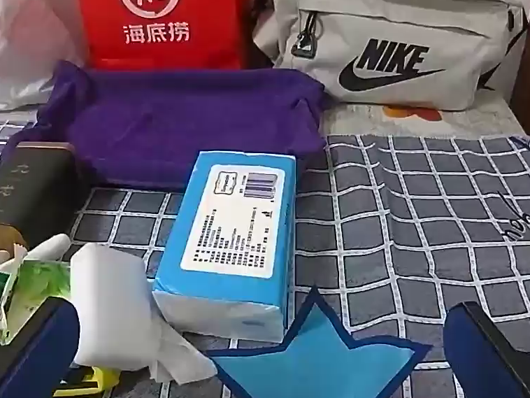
1. When carrying the grey Nike pouch @ x=375, y=36 past obstacles, does the arm need less clearance than with the blue tissue pack @ x=224, y=275?
No.
2. Which way, left or right, should the view swing so the shot moves off the blue star @ x=313, y=395 and onto the blue tissue pack @ x=224, y=275?
Left.
3. Which side of the grey Nike pouch @ x=375, y=36, left or right in the camera view, faces away from the blue tissue pack @ x=224, y=275?
Right.
4. Would you need to add to the grey Nike pouch @ x=375, y=36's x-coordinate to reach the centre's x?
No.
5. If the camera may only move in a straight line, which of the blue star @ x=313, y=395 or the grey Nike pouch @ x=375, y=36 is the shorter trip to bump?
The blue star.
6. Does a band rising from the image's bottom edge touch the grey Nike pouch @ x=375, y=36 before it touches the blue tissue pack @ x=224, y=275?
No.
